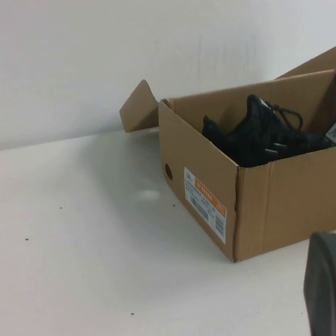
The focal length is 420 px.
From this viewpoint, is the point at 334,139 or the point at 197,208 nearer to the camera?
the point at 197,208

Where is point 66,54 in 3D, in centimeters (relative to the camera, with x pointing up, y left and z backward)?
(19.1, 17.1, -73.2)

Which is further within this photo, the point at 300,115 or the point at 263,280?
the point at 300,115

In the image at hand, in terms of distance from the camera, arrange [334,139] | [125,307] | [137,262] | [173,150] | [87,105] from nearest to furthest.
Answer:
[125,307]
[137,262]
[173,150]
[334,139]
[87,105]

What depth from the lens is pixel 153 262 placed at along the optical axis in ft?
1.602

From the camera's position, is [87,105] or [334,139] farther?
[87,105]

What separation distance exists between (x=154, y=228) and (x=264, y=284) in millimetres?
158

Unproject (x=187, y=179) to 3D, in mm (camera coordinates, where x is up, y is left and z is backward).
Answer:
(-15, -25, -557)

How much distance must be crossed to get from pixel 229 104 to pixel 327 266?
57.5 cm

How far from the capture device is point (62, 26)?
0.704 meters

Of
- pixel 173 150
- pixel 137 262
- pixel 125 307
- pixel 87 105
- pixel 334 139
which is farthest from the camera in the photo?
pixel 87 105

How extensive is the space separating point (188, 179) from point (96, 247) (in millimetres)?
144

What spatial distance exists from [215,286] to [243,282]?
31mm

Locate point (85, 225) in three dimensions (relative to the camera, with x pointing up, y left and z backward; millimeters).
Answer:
(-75, 108, -555)

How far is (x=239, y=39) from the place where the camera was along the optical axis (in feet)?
2.727

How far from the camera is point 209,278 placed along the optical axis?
46.3 centimetres

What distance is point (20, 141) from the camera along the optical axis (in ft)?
2.562

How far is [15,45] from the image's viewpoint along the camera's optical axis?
2.278 feet

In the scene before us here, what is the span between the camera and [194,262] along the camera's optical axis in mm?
486

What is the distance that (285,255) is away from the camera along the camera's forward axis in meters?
0.491

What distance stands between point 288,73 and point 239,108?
8.67 inches

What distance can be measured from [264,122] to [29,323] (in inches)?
15.18

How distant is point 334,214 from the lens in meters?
0.518
